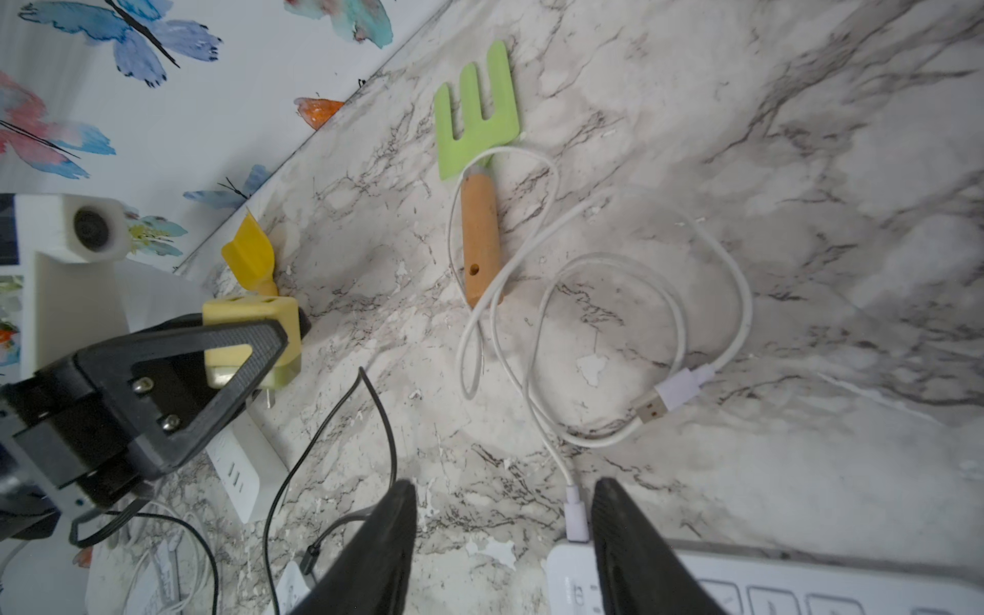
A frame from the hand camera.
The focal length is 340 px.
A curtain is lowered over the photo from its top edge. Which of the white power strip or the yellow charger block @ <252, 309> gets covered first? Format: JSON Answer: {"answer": "the yellow charger block"}
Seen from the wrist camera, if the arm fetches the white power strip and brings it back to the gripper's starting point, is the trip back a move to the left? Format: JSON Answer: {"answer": "no"}
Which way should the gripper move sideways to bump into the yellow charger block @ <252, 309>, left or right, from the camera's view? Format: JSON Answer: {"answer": "left"}
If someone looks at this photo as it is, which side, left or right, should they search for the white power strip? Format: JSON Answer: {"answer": "left"}
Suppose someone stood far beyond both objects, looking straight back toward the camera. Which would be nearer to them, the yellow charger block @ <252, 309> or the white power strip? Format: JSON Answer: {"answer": "the white power strip"}
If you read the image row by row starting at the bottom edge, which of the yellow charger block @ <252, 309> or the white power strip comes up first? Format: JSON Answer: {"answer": "the white power strip"}
